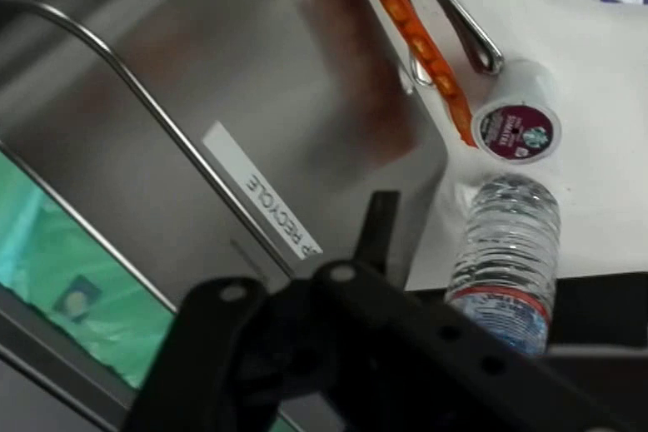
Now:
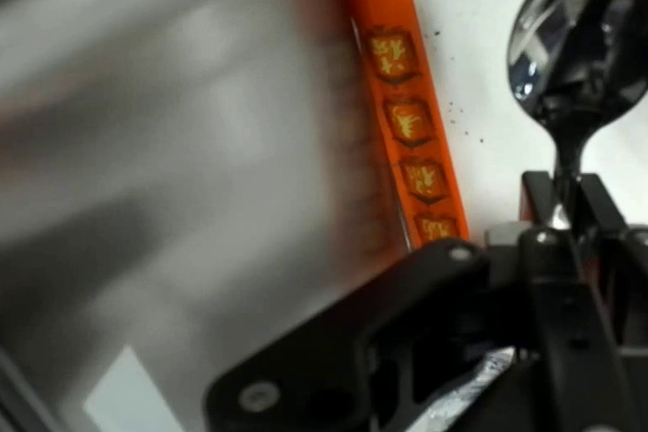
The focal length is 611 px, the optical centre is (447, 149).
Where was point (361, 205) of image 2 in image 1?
[354, 59]
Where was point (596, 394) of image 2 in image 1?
on the gripper
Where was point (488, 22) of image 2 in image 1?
out of view
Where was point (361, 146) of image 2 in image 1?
[346, 18]
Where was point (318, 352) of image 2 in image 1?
on the gripper
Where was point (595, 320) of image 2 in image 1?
on the gripper
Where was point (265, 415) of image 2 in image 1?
on the gripper
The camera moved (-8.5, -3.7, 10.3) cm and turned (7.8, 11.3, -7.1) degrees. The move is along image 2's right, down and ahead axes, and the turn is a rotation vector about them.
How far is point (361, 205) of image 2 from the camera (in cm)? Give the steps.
Match in image 1: (354, 59)
Lens distortion: small
Corrected for the turn = (354, 59) rotated by (-7.8, -11.3, 7.1) degrees = (235, 122)
Parallax in x = 235 − 361 = -126 px
Pixels from centre = 235 − 447 = -212 px
Depth = (focal length × move right − pixels from centre × move ahead) / parallax = (611 × (-8.5) − (-212) × 10.3) / (-126) = (-5193.5 − (-2183.6)) / (-126) = -3009.9 / (-126) = 23.9 cm
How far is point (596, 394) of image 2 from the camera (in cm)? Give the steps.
Match in image 1: it moves with the camera, so can't triangulate
Estimated depth ≈ 7.6 cm
